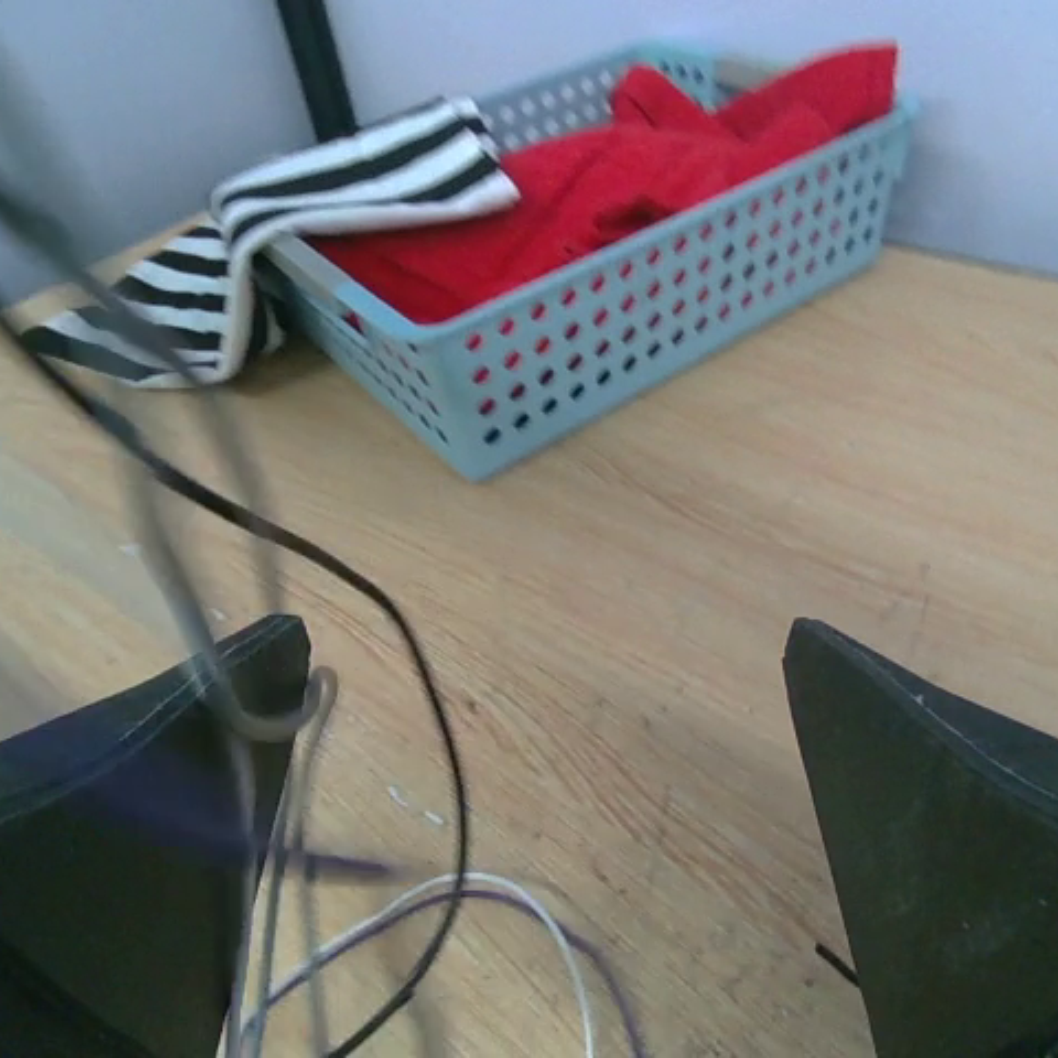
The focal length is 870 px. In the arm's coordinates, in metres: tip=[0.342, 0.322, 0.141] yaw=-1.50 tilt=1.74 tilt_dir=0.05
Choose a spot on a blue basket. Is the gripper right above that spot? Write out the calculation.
Blue basket: at (490, 384)
Where the gripper would land: (625, 954)
Error right in the picture: about -0.038 m
Error up in the picture: about 0.198 m
Picture right, in the arm's axes = (cos(yaw), sin(yaw)) = (cos(-1.50), sin(-1.50)) = (0.071, -0.997)
Picture up, in the arm's axes = (-sin(yaw), cos(yaw)) = (0.997, 0.071)
Move = error right * picture right + error up * picture up = -0.038 * (0.071, -0.997) + 0.198 * (0.997, 0.071) = (0.195, 0.052) m
Target = tip + move = (0.342, 0.322) + (0.195, 0.052) = (0.537, 0.374) m
Distance to move = sqrt(0.195^2 + 0.052^2) = 0.202 m
Lined up (within 0.02 m)? 0.202 >= 0.02, so no
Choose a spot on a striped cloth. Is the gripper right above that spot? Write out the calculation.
Striped cloth: at (422, 166)
Where the gripper would land: (625, 954)
Error right in the picture: about -0.076 m
Error up in the picture: about 0.352 m
Picture right, in the arm's axes = (cos(yaw), sin(yaw)) = (cos(-1.50), sin(-1.50)) = (0.071, -0.997)
Picture up, in the arm's axes = (-sin(yaw), cos(yaw)) = (0.997, 0.071)
Move = error right * picture right + error up * picture up = -0.076 * (0.071, -0.997) + 0.352 * (0.997, 0.071) = (0.346, 0.101) m
Target = tip + move = (0.342, 0.322) + (0.346, 0.101) = (0.688, 0.423) m
Distance to move = sqrt(0.346^2 + 0.101^2) = 0.360 m
Lined up (within 0.02 m)? 0.360 >= 0.02, so no
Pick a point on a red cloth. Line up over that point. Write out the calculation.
Red cloth: at (402, 265)
Where the gripper would land: (625, 954)
Error right in the picture: about -0.090 m
Error up in the picture: about 0.307 m
Picture right, in the arm's axes = (cos(yaw), sin(yaw)) = (cos(-1.50), sin(-1.50)) = (0.071, -0.997)
Picture up, in the arm's axes = (-sin(yaw), cos(yaw)) = (0.997, 0.071)
Move = error right * picture right + error up * picture up = -0.090 * (0.071, -0.997) + 0.307 * (0.997, 0.071) = (0.300, 0.112) m
Target = tip + move = (0.342, 0.322) + (0.300, 0.112) = (0.642, 0.434) m
Distance to move = sqrt(0.300^2 + 0.112^2) = 0.320 m
Already lined up (within 0.02 m)? 0.320 >= 0.02, so no
